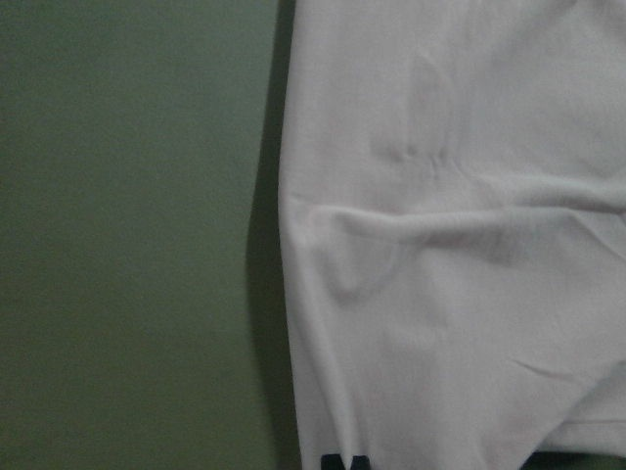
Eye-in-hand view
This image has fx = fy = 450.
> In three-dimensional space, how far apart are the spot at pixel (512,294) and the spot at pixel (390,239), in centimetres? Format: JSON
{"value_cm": 6.0}
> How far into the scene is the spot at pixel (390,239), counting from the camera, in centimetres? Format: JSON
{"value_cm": 17.8}
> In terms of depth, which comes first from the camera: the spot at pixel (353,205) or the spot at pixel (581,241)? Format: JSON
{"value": "spot at pixel (353,205)"}
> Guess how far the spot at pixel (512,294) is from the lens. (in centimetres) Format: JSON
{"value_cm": 19.2}
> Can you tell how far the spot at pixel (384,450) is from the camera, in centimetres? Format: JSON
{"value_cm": 16.7}
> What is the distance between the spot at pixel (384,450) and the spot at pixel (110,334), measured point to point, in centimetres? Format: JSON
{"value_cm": 10.6}
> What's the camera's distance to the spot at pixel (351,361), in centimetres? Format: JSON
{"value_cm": 17.0}
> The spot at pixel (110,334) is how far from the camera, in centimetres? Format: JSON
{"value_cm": 15.3}
